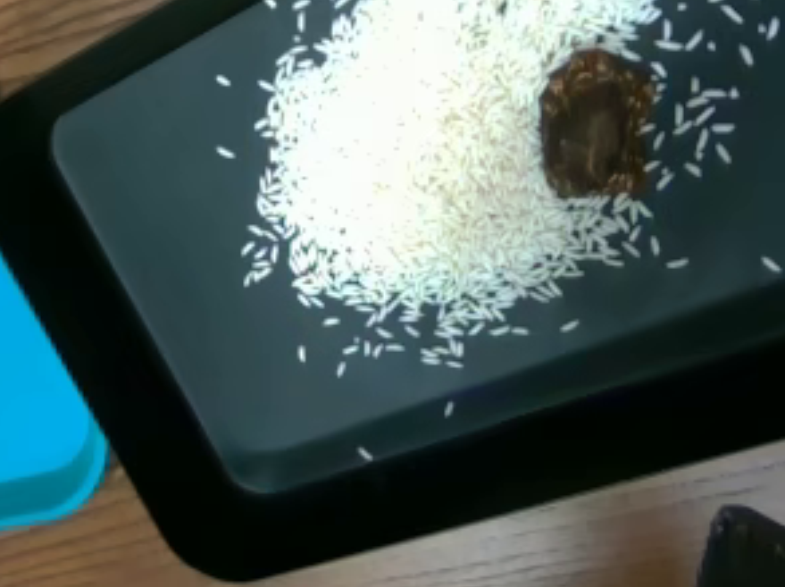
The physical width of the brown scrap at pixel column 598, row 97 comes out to 3 cm.
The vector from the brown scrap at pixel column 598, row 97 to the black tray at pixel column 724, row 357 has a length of 9 cm.
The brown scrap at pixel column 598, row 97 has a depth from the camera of 26 cm.
